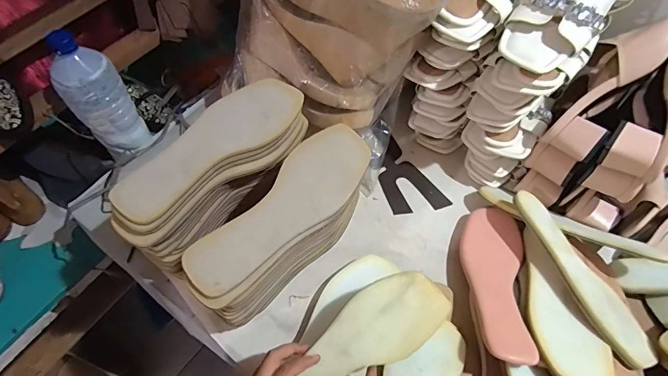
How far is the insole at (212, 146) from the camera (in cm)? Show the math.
Opposite edges: (113, 211), (289, 85)
Real size ≈ 24.6 cm
Size in pixels = √((289 - 113)² + (211 - 85)²) = 216 px
Focal length ≈ 390 px
Distance from the camera = focal length × real size / size in pixels = 390 × 24.6 / 216 = 44.4 cm
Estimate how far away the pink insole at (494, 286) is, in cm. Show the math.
Opposite edges: (485, 207), (507, 363)
Real size ≈ 20.9 cm
Size in pixels = √((507 - 485)² + (363 - 207)²) = 158 px
Distance from the camera = focal length × real size / size in pixels = 390 × 20.9 / 158 = 51.6 cm
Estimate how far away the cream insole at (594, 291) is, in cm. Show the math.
Opposite edges: (520, 190), (647, 368)
Real size ≈ 27.5 cm
Size in pixels = √((647 - 520)² + (368 - 190)²) = 219 px
Distance from the camera = focal length × real size / size in pixels = 390 × 27.5 / 219 = 49.0 cm
